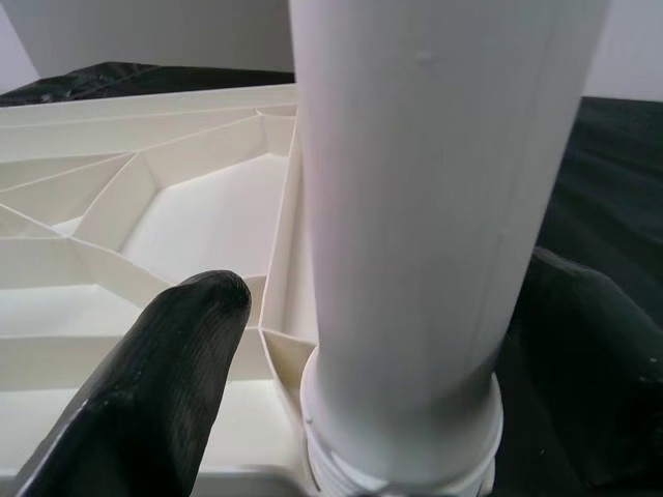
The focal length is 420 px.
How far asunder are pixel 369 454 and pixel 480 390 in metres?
0.025

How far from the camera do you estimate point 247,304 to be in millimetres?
97

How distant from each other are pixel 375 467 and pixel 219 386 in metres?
0.034

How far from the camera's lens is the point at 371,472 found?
8.2 centimetres

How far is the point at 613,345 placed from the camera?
0.204ft

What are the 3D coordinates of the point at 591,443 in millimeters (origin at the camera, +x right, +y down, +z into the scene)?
(41, 32, 66)

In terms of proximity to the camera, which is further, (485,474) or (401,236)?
(485,474)

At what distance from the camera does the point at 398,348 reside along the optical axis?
6.6 cm

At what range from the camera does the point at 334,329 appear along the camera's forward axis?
0.071 meters

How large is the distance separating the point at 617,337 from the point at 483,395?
25mm

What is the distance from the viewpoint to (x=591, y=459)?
0.066m

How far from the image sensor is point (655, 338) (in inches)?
2.41

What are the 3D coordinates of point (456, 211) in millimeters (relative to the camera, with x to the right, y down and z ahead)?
(16, -4, 53)

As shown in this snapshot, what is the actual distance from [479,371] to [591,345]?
0.058 feet

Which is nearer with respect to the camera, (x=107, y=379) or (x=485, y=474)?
(x=107, y=379)

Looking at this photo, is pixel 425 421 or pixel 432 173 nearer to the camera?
pixel 432 173

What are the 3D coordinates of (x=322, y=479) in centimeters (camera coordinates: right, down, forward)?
(-0.2, 5.0, 8.9)

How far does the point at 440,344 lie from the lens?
6.5 centimetres

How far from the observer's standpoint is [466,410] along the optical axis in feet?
0.247

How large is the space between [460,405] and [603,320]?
0.089 feet
